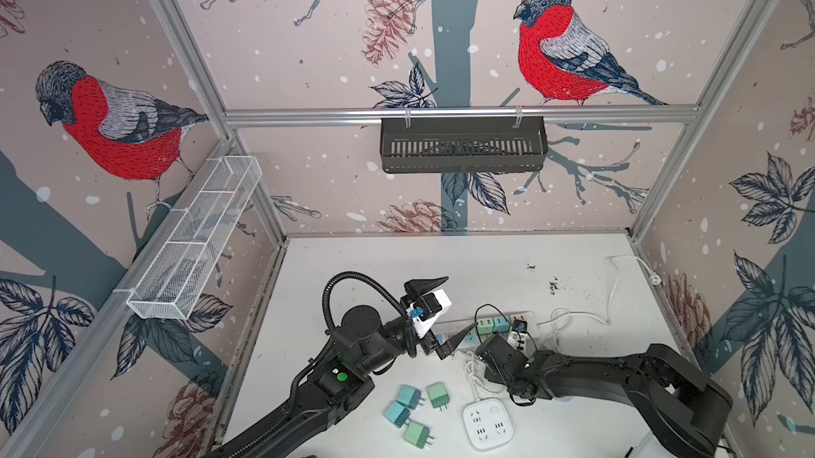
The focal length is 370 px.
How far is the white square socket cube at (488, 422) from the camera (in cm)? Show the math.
Edges: (465, 429), (511, 416)
Real span ≈ 10.7 cm
Span in the image = sqrt((511 - 465)^2 + (429 - 416)^2) = 48 px
Distance = focal length * real span / span in the image = 370 * 10.7 / 48 = 82.5 cm
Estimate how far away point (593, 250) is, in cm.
120.1
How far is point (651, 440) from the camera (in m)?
0.533
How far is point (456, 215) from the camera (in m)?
1.234
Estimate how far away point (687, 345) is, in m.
1.025
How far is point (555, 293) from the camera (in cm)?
107.9
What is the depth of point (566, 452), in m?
0.815
